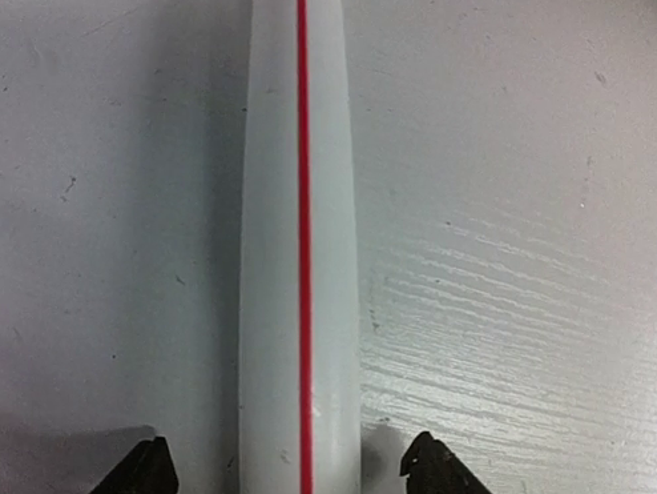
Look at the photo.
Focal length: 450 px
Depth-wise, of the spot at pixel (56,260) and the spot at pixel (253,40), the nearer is the spot at pixel (56,260).
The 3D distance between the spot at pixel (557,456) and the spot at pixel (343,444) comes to seven centimetres.
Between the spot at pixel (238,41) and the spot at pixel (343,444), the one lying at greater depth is the spot at pixel (238,41).
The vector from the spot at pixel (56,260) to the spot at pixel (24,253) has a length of one centimetre.
